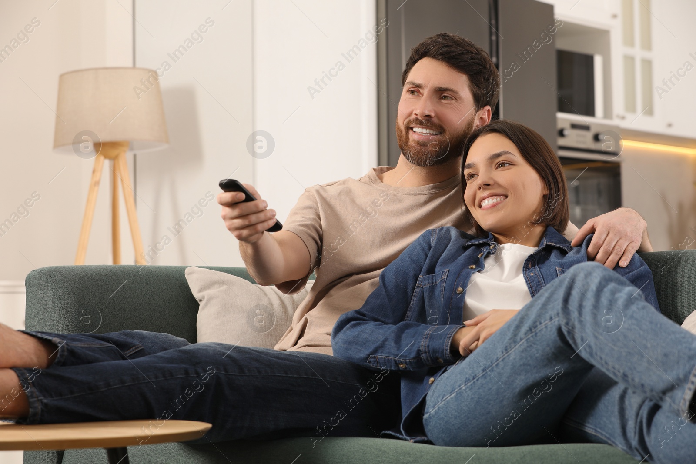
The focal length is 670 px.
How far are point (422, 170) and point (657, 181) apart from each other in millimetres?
2925

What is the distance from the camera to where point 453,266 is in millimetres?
1298

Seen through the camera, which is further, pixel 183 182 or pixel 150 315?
pixel 183 182

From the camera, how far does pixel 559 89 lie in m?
3.38

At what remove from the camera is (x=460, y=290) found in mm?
1254

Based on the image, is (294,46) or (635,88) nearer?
(294,46)

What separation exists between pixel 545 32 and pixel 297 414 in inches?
102

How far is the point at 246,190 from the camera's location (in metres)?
1.13

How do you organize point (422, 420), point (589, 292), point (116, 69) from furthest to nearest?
point (116, 69) > point (422, 420) > point (589, 292)

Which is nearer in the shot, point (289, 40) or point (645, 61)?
point (289, 40)

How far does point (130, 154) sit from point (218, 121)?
17.1 inches

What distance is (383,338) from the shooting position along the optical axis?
3.77 feet

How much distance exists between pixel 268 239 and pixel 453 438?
0.52 meters

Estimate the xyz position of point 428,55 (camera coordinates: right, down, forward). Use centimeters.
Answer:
(20, -44, 169)

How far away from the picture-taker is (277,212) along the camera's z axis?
291 centimetres

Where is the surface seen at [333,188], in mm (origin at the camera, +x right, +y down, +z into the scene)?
(-35, -104, 1616)

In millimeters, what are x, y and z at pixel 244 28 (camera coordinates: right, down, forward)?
(-462, -911, 3010)

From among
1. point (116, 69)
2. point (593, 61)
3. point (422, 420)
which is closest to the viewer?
point (422, 420)

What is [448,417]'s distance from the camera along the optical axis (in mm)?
1011

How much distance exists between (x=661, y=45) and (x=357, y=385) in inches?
135

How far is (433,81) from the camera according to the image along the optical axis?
164 centimetres

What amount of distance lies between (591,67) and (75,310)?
295cm

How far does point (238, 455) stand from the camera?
1.16 m
